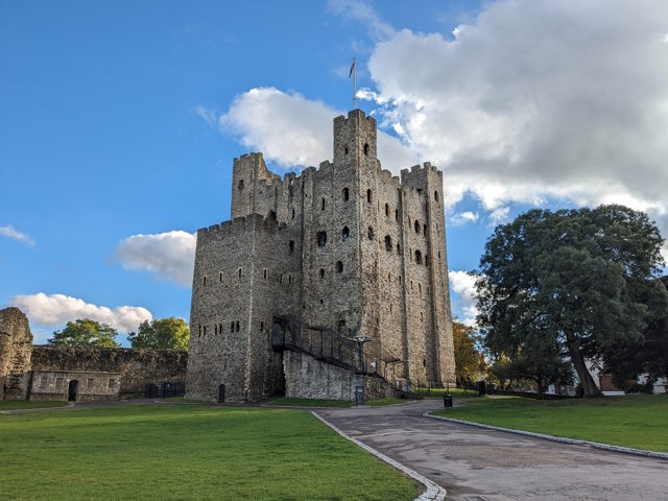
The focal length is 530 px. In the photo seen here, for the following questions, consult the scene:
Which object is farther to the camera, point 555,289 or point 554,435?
point 555,289

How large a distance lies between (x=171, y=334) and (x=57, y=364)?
88.0 feet

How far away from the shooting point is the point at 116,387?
42531 millimetres

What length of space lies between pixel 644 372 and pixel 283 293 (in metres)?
26.7

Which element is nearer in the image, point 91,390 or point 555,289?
point 555,289

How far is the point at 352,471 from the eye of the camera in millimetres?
9297

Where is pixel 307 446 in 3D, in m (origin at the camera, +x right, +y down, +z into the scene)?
(-0.65, 4.81, 12.95)

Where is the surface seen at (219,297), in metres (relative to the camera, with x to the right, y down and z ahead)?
(-8.77, 3.64, 40.41)

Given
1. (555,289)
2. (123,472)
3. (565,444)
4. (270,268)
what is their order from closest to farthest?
(123,472) → (565,444) → (555,289) → (270,268)

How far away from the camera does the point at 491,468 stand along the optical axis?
10.2 meters

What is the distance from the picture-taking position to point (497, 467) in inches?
405

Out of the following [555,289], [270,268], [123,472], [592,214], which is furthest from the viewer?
[270,268]

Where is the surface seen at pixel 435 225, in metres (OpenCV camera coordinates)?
(9.77, -2.35, 50.56)

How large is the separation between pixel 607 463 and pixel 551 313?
1874 cm

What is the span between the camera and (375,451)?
12.1m

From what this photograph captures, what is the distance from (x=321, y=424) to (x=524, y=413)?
987 cm

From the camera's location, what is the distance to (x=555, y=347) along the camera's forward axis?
30.6 metres

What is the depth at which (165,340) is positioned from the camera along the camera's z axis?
6712 centimetres

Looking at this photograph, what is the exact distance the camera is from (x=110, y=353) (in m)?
43.5

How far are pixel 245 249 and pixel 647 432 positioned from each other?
29.6 metres

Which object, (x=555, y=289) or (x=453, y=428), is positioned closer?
(x=453, y=428)

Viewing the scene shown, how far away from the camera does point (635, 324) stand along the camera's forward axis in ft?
92.9

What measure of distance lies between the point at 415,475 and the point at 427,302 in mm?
38834
